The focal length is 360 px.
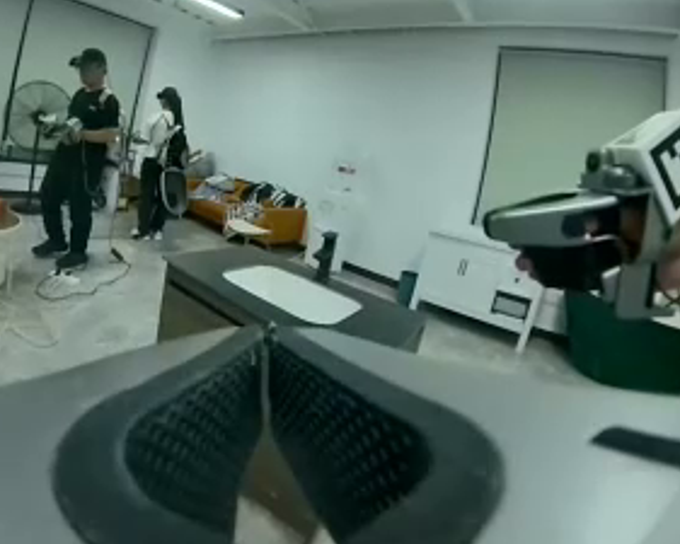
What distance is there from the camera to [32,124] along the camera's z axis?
283.7 cm

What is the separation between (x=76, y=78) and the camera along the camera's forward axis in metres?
3.423

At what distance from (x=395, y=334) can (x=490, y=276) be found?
220.1 centimetres

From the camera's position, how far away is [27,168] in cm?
337.0

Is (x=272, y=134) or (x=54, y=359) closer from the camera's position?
(x=54, y=359)

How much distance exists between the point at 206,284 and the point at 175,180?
272.4 centimetres

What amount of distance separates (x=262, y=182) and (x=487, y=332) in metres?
3.073

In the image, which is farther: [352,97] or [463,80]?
[352,97]

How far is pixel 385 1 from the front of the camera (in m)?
3.101

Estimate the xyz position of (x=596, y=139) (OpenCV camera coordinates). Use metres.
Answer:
(2.353, -0.998, 2.919)

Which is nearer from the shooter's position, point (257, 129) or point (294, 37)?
point (294, 37)

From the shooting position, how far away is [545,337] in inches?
132.35

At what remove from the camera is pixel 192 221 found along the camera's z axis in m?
4.655

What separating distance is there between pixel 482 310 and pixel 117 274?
116.77 inches

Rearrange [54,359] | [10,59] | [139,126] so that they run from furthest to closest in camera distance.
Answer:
[139,126], [10,59], [54,359]

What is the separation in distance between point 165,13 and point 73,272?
397.2cm

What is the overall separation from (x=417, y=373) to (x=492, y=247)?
3.171 meters

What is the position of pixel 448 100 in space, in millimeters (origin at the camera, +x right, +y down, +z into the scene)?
(1168, -1654, 3418)

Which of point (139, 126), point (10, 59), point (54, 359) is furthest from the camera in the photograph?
point (139, 126)

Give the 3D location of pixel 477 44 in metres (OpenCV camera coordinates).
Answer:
(1.494, -2.137, 3.142)

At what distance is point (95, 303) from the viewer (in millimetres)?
2133

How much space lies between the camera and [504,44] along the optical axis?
119.64 inches

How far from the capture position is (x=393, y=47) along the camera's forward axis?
3.514 metres
